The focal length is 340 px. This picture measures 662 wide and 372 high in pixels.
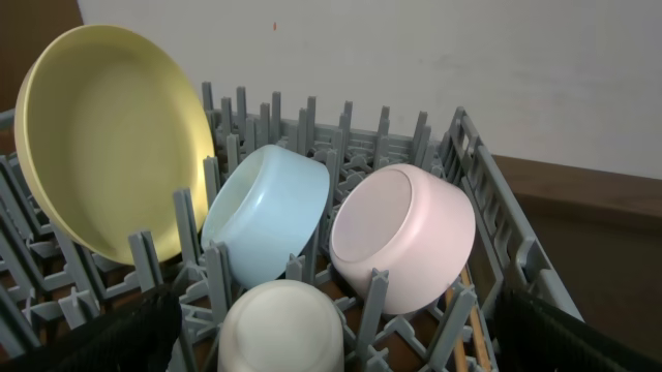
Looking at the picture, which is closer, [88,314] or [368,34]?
[88,314]

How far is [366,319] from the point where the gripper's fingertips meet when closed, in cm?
13.6

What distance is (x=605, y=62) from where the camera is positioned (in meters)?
0.496

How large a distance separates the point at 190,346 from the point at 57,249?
194 millimetres

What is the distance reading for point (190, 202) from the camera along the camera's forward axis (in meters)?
0.267

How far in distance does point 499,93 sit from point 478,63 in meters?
0.061

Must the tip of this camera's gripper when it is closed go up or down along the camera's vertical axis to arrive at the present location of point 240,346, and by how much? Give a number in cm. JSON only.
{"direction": "down", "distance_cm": 3.6}

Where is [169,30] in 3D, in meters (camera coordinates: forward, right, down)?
(0.565, -0.279, -0.264)

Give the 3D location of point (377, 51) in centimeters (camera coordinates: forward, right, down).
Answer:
(53.3, 6.9, -21.5)

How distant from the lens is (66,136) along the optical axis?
0.222m

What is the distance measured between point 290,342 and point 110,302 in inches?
7.94

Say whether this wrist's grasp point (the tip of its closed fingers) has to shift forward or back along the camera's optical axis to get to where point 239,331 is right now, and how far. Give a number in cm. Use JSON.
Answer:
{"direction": "forward", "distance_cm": 5.5}

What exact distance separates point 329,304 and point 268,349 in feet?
0.120

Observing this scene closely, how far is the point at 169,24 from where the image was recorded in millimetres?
560

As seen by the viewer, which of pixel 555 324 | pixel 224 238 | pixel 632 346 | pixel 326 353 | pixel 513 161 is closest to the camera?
pixel 555 324

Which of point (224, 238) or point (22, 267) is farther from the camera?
point (22, 267)

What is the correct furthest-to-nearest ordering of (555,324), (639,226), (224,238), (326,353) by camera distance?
(639,226) → (224,238) → (326,353) → (555,324)

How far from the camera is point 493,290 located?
266mm

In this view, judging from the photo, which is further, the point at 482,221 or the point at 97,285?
the point at 482,221

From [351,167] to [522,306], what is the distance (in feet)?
1.321

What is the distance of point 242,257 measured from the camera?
0.226 meters

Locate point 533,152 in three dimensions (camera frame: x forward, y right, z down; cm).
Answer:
(57.7, 34.5, -5.9)

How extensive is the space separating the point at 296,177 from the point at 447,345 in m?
0.154

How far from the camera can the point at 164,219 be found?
11.44 inches

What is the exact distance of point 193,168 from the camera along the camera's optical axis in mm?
329

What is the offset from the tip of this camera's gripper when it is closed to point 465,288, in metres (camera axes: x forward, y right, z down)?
(0.103, 0.079, 0.027)

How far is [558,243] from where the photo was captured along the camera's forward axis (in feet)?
1.282
